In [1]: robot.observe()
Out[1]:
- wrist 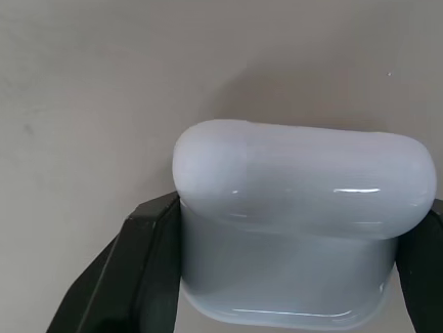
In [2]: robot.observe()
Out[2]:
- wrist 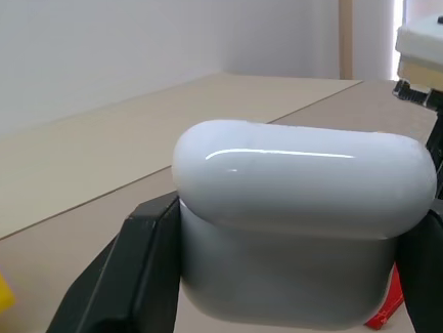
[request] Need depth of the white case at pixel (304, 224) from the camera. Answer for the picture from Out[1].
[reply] Along the camera's viewing axis, the white case at pixel (304, 224) is 0.079m out.
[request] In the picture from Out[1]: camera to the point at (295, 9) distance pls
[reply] Along the camera's viewing axis, the point at (295, 9) is 0.087m out.
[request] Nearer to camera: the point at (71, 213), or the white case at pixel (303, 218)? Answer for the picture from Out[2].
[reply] Of the point at (71, 213) and the white case at pixel (303, 218), the shallower in depth is the white case at pixel (303, 218).
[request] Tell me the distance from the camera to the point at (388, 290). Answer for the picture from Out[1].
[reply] The picture puts the point at (388, 290) at a depth of 0.089m.
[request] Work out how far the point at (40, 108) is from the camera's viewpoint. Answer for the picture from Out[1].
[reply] The distance between the lens and the point at (40, 108) is 0.100m.
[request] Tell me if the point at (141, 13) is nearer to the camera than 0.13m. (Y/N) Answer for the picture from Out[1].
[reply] Y.
